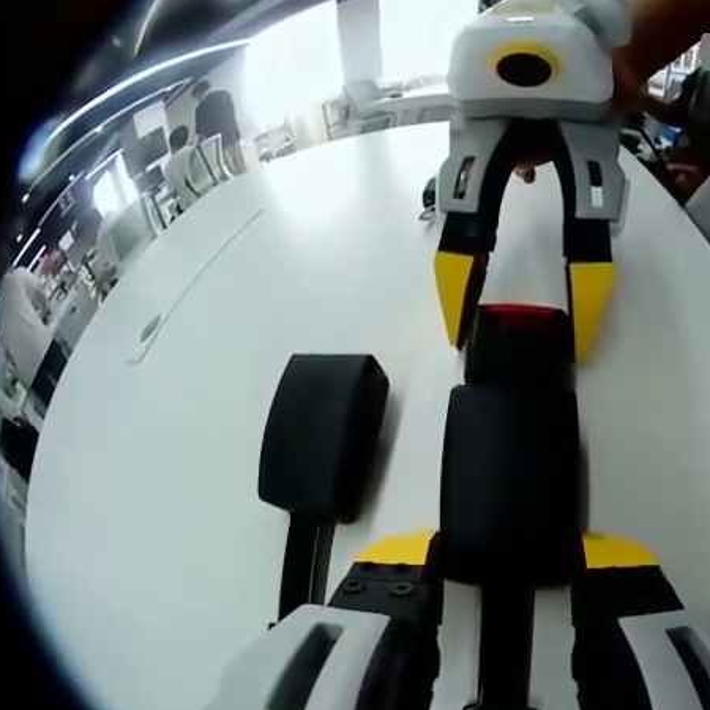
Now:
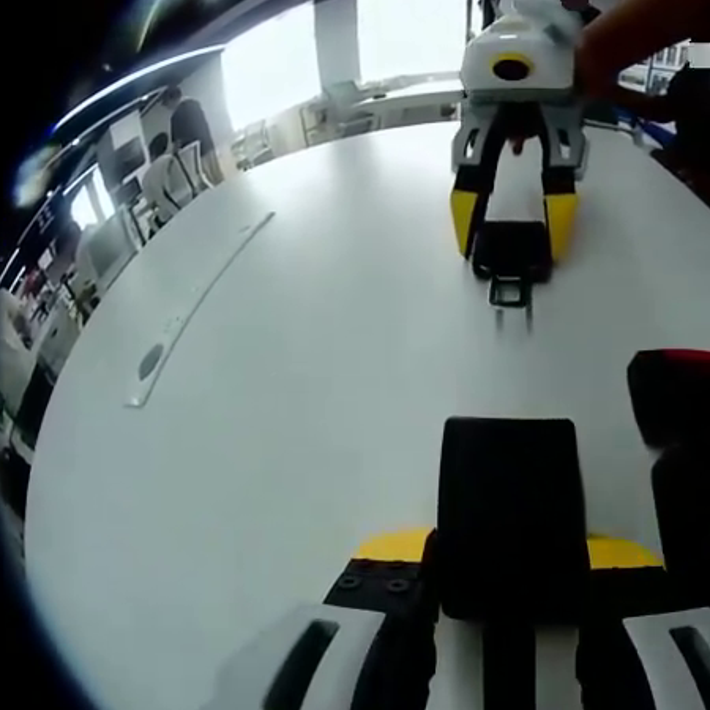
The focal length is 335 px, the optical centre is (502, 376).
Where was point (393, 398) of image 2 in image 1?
[303, 341]
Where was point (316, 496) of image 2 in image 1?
[236, 408]
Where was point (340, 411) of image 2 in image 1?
[267, 350]
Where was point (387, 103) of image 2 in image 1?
[403, 102]
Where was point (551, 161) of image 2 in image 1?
moved
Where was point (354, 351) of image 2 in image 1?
[290, 309]
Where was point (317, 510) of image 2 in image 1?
[234, 418]
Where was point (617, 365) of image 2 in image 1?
hidden
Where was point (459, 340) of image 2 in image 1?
[362, 300]
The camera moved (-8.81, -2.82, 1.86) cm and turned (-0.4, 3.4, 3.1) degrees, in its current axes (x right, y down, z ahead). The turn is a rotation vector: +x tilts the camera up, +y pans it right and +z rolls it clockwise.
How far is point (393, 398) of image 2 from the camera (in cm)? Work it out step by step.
Same point in image 1: (303, 341)
Lens distortion: too large to triangulate
Depth ≈ 16.6 cm
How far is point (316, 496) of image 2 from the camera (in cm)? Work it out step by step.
Same point in image 1: (236, 408)
Lens distortion: too large to triangulate
Depth ≈ 13.3 cm
